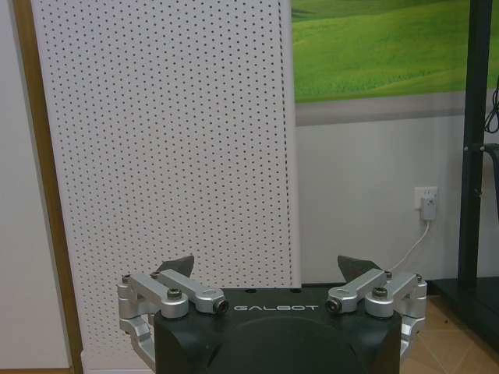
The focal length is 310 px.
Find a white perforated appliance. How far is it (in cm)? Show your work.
Position in the image: (167, 157)
Endpoints: (58, 181), (295, 173)
Size in pixels = √((295 - 58)² + (181 - 173)²) = 237 px
Real size ≈ 53.6 cm
Distance = focal length × real size / size in pixels = 310 × 53.6 / 237 = 70.1 cm
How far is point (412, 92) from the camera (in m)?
1.095
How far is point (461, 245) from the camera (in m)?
1.057
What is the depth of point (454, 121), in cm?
110.1
